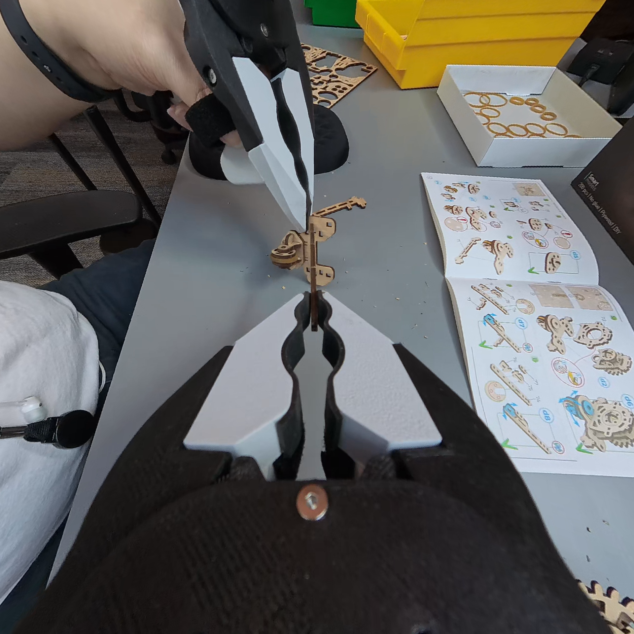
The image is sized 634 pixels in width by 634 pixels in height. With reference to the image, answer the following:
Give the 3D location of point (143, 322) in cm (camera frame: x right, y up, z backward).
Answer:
(-13.7, -0.4, -21.1)

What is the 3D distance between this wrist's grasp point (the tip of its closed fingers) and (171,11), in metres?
0.18

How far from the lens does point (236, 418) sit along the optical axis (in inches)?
2.76

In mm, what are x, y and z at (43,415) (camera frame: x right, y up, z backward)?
(-217, -78, -210)

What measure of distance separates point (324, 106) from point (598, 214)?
0.34m

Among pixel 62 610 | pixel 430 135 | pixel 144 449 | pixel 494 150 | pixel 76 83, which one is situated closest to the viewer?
pixel 62 610

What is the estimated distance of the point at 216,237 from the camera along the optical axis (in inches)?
10.06

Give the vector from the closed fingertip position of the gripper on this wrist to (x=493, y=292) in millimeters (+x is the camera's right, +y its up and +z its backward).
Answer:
(154, 8, -76)

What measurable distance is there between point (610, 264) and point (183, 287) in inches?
15.65

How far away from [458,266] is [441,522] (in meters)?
0.24

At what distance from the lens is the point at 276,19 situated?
0.528ft

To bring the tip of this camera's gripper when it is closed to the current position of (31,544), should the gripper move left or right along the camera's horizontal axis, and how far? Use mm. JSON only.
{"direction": "left", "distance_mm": 225}

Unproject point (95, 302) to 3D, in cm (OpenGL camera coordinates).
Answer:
(-28.2, 1.8, -33.9)

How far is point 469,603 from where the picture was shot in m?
0.04

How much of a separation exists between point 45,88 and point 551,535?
461 millimetres

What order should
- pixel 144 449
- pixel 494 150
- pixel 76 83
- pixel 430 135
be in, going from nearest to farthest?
pixel 144 449
pixel 76 83
pixel 494 150
pixel 430 135

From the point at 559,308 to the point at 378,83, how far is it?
1.380 ft

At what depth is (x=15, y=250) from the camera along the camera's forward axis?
373 millimetres

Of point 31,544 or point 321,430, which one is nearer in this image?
point 321,430

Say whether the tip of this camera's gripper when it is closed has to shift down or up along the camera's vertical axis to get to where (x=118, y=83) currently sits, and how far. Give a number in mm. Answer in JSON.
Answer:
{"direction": "up", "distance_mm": 159}

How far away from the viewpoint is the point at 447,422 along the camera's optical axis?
6.9cm

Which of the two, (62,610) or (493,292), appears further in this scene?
(493,292)

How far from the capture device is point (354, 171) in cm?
31.0

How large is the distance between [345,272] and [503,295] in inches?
5.34

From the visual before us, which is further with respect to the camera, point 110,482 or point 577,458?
point 577,458

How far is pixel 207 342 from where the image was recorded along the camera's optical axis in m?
0.20

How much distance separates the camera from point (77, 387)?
0.25 metres
